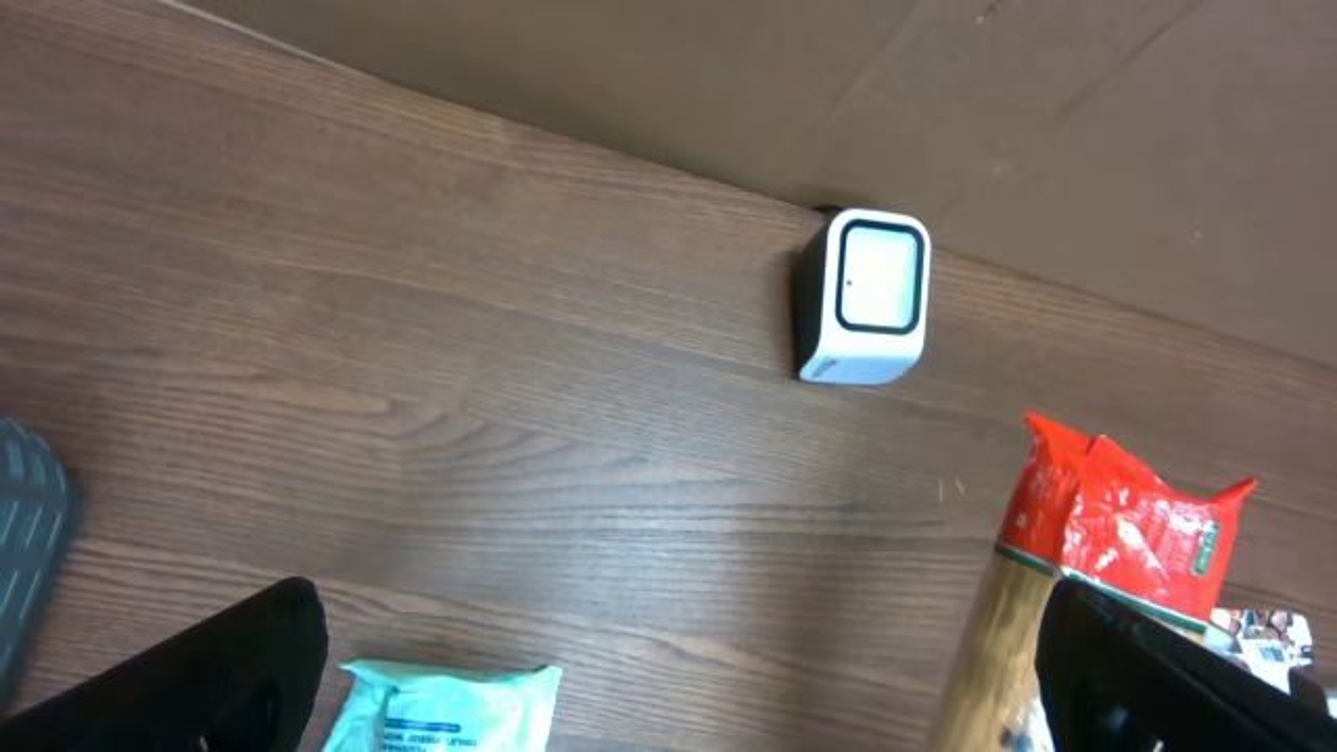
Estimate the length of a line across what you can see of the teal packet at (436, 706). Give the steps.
True span ≈ 12.5 cm
Opposite edges: (345, 706), (554, 706)
Span in pixels = 554 − 345 = 209 px
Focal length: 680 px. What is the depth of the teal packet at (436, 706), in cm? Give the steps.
Distance = focal length × true span / span in pixels = 680 × 12.5 / 209 = 40.7 cm
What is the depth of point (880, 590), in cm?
52.9
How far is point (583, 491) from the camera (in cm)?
49.2
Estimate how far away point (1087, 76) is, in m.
0.446
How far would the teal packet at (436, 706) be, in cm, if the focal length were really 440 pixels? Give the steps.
Distance = focal length × true span / span in pixels = 440 × 12.5 / 209 = 26.3 cm
